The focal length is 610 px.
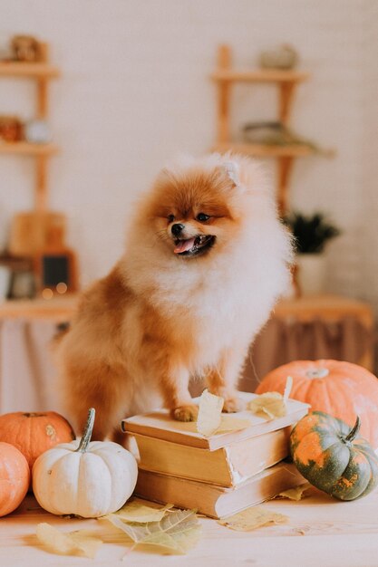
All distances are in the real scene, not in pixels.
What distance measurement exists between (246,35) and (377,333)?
1.98 metres

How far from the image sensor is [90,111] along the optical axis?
371 centimetres

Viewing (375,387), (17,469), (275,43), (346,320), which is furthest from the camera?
(275,43)

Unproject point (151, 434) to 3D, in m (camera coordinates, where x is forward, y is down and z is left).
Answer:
(0.99, 0.24, 0.06)

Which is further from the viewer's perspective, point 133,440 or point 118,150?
point 118,150

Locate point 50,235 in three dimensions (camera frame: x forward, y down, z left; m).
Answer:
(3.65, -0.28, 0.82)

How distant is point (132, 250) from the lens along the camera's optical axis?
1.12m

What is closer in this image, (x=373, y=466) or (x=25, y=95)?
(x=373, y=466)

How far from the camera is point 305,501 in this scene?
0.99m

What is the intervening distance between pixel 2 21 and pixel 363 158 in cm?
235

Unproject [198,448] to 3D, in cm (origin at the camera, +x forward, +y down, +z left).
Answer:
(93, 25, -2)

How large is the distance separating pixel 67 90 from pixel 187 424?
10.3 ft

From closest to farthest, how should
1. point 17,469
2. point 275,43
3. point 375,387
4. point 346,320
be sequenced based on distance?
point 17,469
point 375,387
point 346,320
point 275,43

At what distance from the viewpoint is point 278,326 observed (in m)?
3.14

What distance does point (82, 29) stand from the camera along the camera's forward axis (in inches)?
144

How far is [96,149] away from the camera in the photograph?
3727mm

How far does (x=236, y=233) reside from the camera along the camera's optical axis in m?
1.10

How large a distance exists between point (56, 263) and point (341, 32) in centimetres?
226

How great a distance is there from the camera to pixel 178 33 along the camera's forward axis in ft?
12.2

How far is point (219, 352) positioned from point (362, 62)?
10.7 feet

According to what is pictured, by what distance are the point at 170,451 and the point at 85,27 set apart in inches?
129

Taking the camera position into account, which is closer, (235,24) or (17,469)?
(17,469)

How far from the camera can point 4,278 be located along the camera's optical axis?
3244 millimetres
